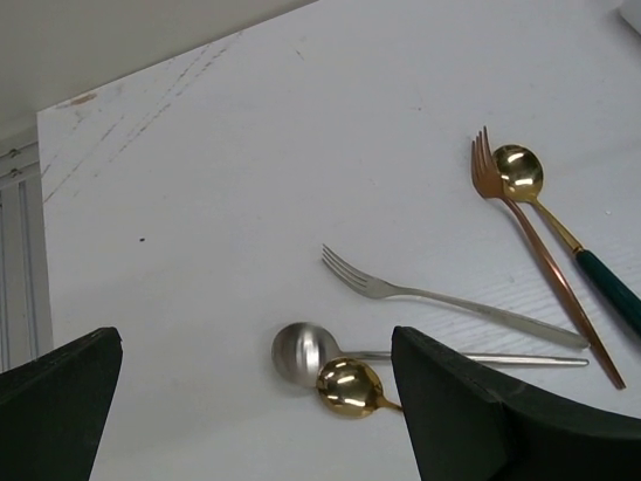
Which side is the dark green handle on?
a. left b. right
b.
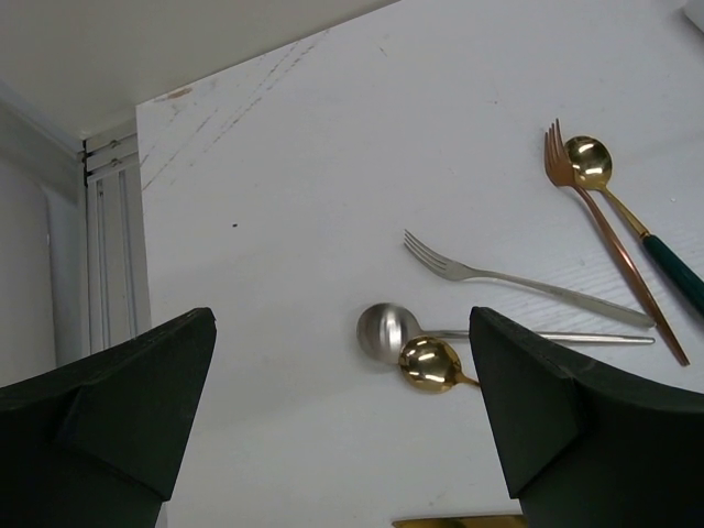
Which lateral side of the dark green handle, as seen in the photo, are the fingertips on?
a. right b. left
b.
